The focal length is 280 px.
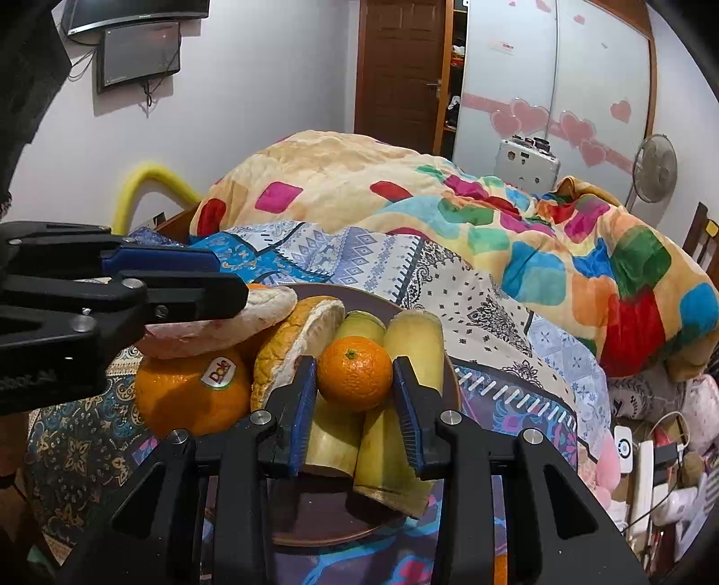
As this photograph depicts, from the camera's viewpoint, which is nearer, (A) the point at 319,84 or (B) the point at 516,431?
(B) the point at 516,431

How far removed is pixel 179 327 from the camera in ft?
0.32

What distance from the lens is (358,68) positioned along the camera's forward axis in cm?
194.5

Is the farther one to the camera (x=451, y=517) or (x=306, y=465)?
(x=306, y=465)

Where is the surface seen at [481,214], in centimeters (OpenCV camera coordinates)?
(26.9, -17.5, 51.5)

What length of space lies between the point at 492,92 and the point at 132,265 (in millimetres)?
2020

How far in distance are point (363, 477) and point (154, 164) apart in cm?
140.2

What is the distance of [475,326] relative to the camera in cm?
27.9

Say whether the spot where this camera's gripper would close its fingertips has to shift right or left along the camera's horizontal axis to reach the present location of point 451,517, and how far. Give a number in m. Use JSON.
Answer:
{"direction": "right", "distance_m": 0.020}

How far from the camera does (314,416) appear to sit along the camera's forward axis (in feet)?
0.40

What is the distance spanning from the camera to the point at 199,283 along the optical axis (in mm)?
87

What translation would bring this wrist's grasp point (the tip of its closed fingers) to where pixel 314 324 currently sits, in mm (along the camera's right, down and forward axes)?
(-21, -22, 22)

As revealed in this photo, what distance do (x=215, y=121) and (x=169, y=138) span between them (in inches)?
12.07

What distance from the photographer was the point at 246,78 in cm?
115.5

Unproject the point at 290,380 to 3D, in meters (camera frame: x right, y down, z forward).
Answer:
(-0.029, 0.039, 0.127)

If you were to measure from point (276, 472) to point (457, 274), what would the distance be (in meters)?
0.34

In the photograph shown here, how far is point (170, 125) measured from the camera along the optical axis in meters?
0.91

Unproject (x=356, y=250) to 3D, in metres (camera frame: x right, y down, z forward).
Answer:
(0.007, -0.068, 0.392)

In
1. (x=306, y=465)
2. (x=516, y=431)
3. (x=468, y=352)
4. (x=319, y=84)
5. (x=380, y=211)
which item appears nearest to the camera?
(x=306, y=465)

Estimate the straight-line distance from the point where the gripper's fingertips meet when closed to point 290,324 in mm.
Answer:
43

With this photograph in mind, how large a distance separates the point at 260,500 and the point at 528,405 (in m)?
0.19

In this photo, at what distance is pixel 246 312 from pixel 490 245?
1.354 ft

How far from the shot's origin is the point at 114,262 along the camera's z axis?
3.32 inches

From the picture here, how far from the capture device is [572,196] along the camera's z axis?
664 mm

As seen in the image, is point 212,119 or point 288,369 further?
point 212,119

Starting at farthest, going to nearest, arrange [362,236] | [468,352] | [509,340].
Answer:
[362,236] > [509,340] > [468,352]

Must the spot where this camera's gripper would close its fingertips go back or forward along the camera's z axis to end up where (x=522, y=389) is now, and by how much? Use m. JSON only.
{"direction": "forward", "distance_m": 0.039}
